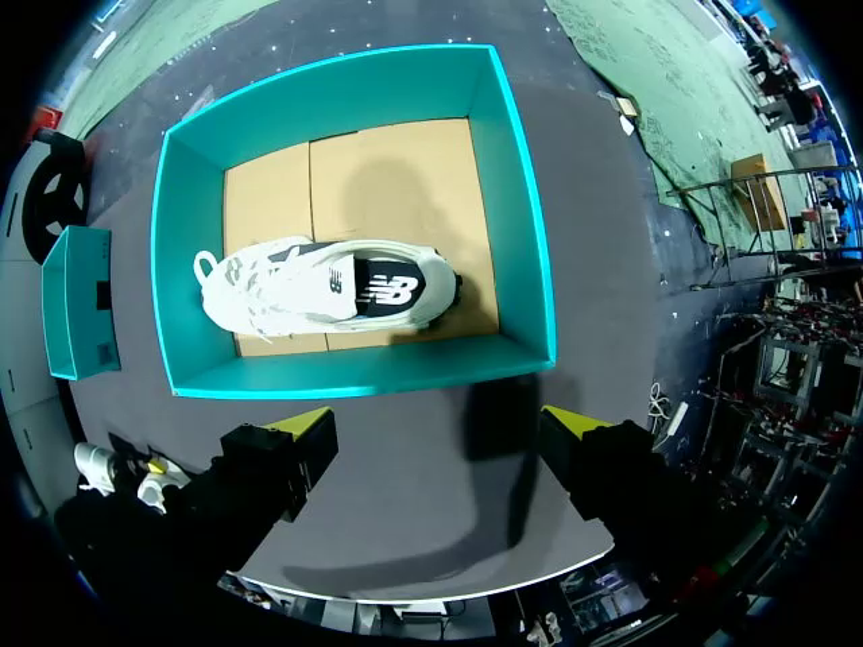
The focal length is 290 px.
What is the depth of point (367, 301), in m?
0.279
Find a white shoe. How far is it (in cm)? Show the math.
Position in the image: (324, 285)
Opposite edges: (324, 243), (330, 334)
Span in pixels = sqrt((330 - 324)**2 + (334 - 243)**2) = 91 px
Real span ~ 8.0 cm
Depth = focal length * real span / span in pixels = 290 * 8.0 / 91 = 25.5 cm
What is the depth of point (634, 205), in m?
0.344
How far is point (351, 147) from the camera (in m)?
0.309
